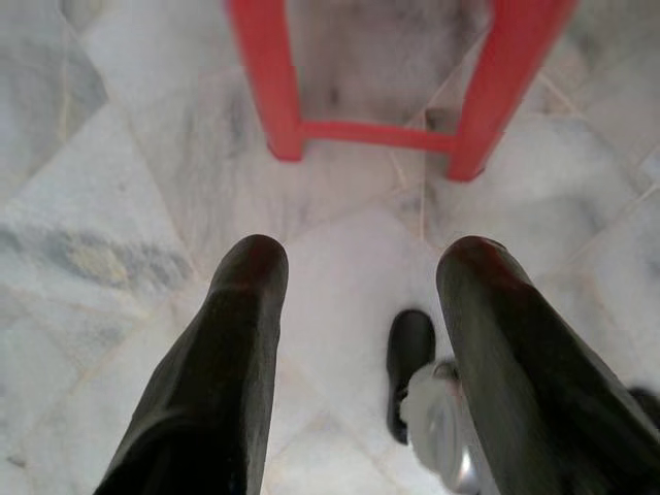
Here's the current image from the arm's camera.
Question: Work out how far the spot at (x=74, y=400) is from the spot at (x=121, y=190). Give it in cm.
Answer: 35.1 cm

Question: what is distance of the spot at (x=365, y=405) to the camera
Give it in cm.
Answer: 63.4 cm

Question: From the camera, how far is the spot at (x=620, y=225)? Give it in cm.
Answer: 62.7 cm

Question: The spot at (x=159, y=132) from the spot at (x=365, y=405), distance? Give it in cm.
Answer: 55.4 cm

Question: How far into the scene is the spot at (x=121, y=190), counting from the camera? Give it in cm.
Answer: 69.3 cm

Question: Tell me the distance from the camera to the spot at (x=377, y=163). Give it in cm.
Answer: 65.9 cm

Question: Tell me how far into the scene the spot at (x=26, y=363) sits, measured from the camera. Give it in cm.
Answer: 68.5 cm

